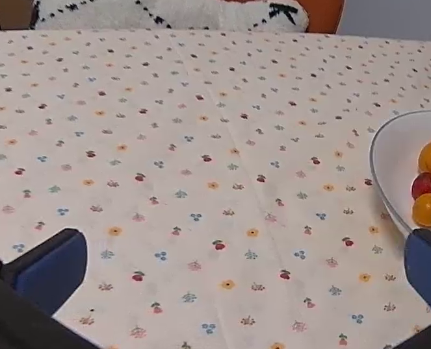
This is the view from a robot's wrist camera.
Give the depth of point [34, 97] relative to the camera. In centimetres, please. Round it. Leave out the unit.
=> 41
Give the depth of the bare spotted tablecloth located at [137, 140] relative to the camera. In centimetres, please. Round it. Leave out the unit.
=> 38
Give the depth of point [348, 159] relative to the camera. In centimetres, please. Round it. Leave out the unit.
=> 39
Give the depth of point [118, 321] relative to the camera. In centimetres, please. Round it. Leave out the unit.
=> 25
